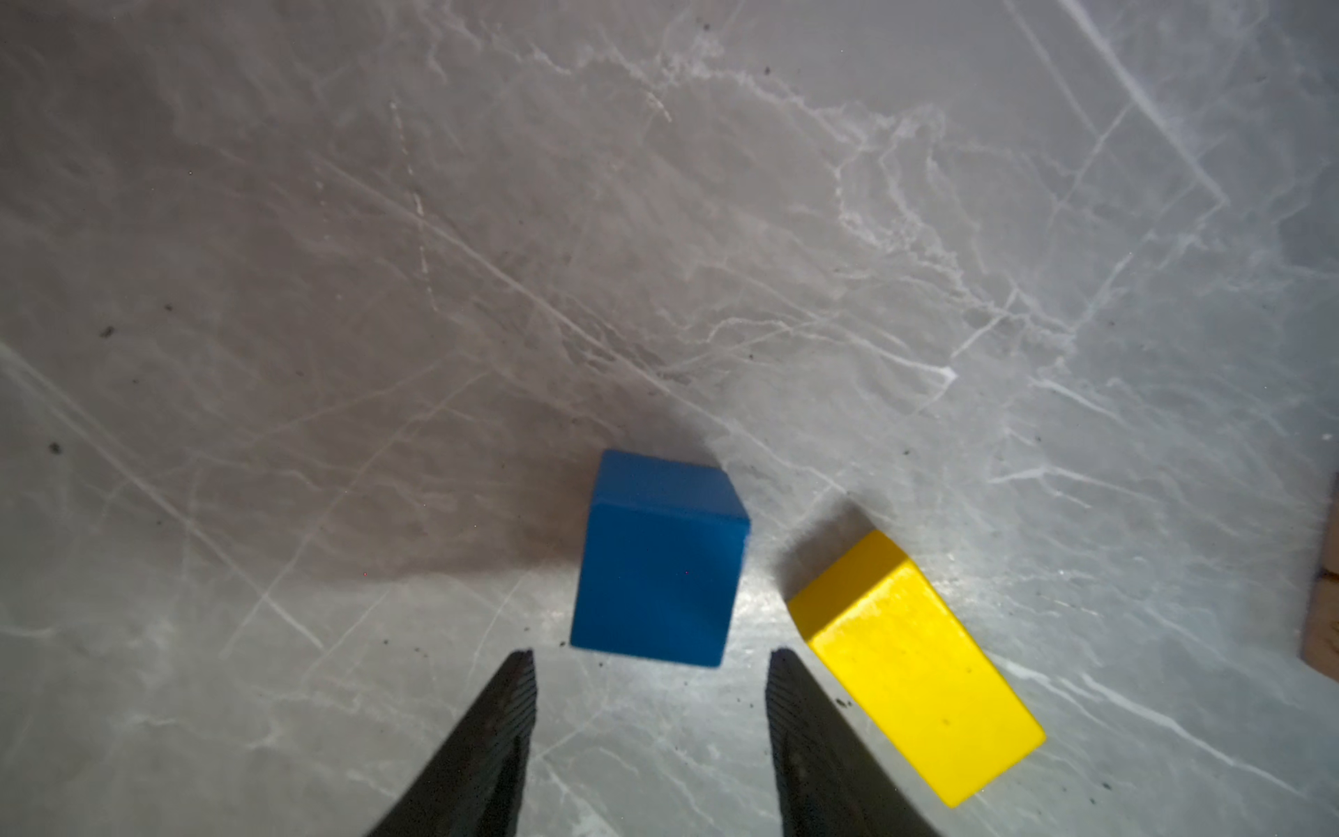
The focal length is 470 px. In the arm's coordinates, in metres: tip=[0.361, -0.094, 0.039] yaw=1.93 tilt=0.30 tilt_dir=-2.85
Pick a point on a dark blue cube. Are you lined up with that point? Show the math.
Dark blue cube: at (660, 559)
Spot straight below the gripper: (646, 603)
Offset right in the picture ≈ 0.002 m
Offset up in the picture ≈ 0.026 m
Picture right, in the arm's axes = (cos(yaw), sin(yaw)) = (cos(1.93), sin(1.93)) = (-0.352, 0.936)
Picture up, in the arm's axes = (-sin(yaw), cos(yaw)) = (-0.936, -0.352)
Move = offset right × picture right + offset up × picture up = 0.002 × (-0.352, 0.936) + 0.026 × (-0.936, -0.352) = (-0.025, -0.007) m
Target = tip + move = (0.361, -0.094) + (-0.025, -0.007) = (0.336, -0.101) m
Distance to move = √((-0.025)² + (-0.007)²) = 0.026 m
Lined up (within 0.02 m)? 0.026 ≥ 0.02, so no
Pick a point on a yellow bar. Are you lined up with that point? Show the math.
Yellow bar: at (911, 664)
Spot straight below the gripper: (646, 603)
Offset right in the picture ≈ 0.061 m
Offset up in the picture ≈ -0.007 m
Picture right, in the arm's axes = (cos(yaw), sin(yaw)) = (cos(1.93), sin(1.93)) = (-0.352, 0.936)
Picture up, in the arm's axes = (-sin(yaw), cos(yaw)) = (-0.936, -0.352)
Move = offset right × picture right + offset up × picture up = 0.061 × (-0.352, 0.936) + (-0.007) × (-0.936, -0.352) = (-0.015, 0.060) m
Target = tip + move = (0.361, -0.094) + (-0.015, 0.060) = (0.346, -0.034) m
Distance to move = √((-0.015)² + 0.060²) = 0.062 m
Lined up (within 0.02 m)? 0.062 ≥ 0.02, so no
